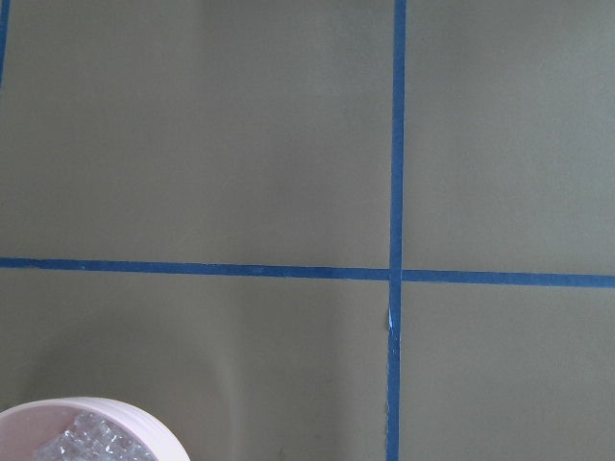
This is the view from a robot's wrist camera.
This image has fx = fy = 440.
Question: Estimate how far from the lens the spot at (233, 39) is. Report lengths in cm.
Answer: 41.9cm.

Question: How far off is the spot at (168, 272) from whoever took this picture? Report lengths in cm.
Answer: 40.8cm.

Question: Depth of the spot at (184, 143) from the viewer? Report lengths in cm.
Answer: 41.7cm.

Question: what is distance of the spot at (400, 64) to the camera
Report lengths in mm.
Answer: 396mm.

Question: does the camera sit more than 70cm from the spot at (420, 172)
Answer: No.

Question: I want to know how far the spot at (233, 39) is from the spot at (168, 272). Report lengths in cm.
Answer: 22.6cm.

